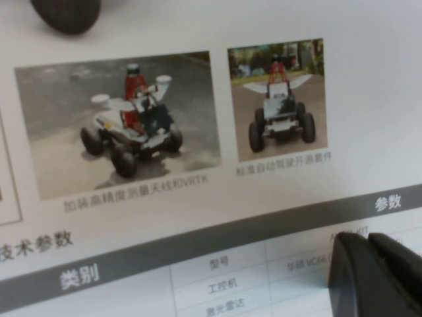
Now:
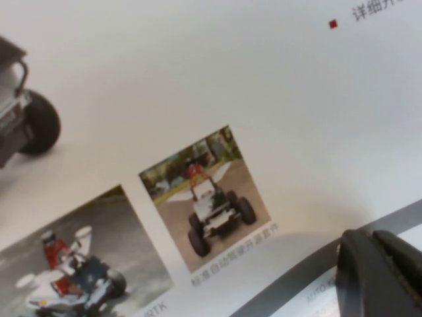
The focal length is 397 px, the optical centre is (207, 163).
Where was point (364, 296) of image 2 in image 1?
on the gripper
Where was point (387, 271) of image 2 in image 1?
on the gripper
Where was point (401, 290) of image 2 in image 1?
on the gripper
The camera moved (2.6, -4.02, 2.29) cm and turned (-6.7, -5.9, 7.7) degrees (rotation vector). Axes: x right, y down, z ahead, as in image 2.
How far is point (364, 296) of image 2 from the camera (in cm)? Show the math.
In image 1: it moves with the camera, so can't triangulate
Estimated depth ≈ 8.0 cm
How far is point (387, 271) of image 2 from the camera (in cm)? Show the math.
In image 1: it moves with the camera, so can't triangulate
Estimated depth ≈ 8.8 cm
